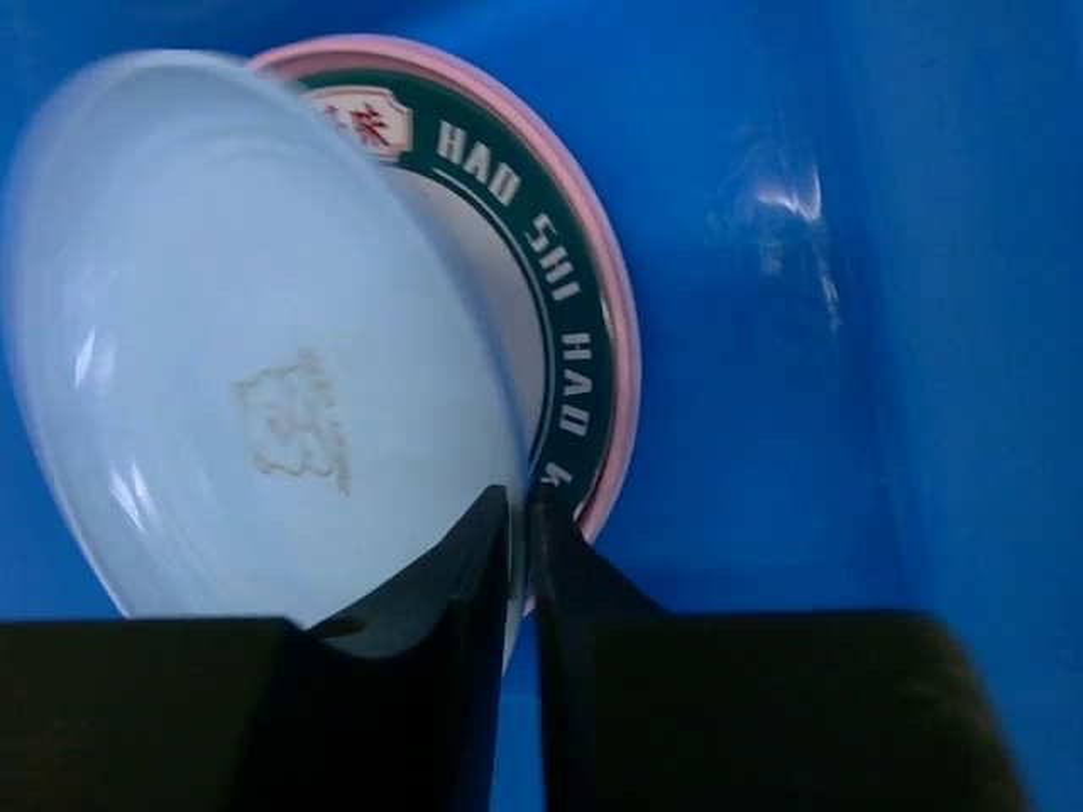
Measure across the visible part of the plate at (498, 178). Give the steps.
True size ≈ 13.7 cm
Edge pixels: (362, 36), (633, 437)
Apparent size = √((633 − 362)² + (437 − 36)²) = 484 px
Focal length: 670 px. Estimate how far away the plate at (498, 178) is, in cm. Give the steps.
Distance from the camera = focal length × true size / apparent size = 670 × 13.7 / 484 = 19.0 cm
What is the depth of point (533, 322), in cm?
19.2
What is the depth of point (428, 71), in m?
0.18
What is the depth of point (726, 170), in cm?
18.8
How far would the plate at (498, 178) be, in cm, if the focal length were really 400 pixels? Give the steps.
Distance from the camera = focal length × true size / apparent size = 400 × 13.7 / 484 = 11.3 cm
